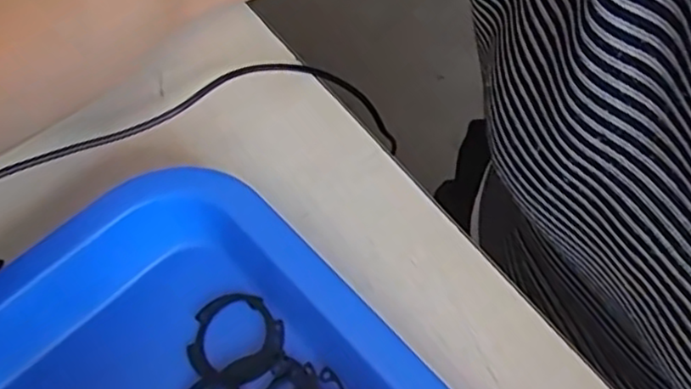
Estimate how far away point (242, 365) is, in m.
0.279
